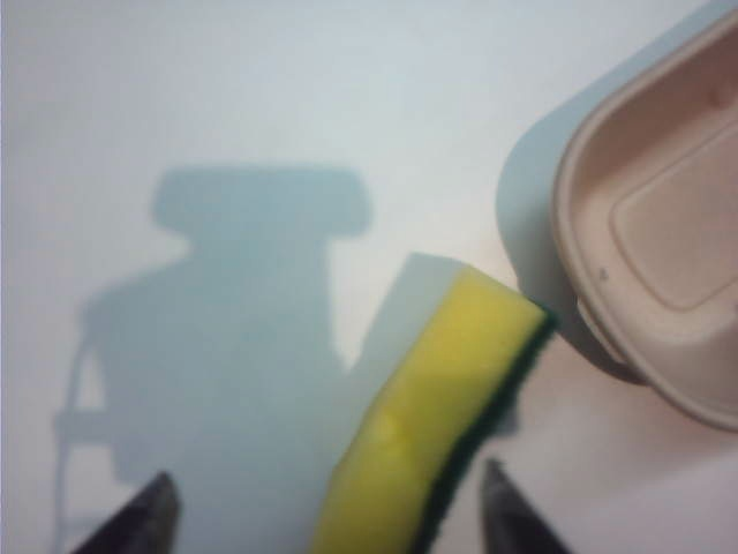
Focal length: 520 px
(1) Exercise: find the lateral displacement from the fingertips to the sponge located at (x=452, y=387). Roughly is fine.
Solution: right: 3cm
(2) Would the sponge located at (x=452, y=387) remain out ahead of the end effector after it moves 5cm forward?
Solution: yes
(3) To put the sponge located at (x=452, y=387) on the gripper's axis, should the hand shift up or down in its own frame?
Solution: down
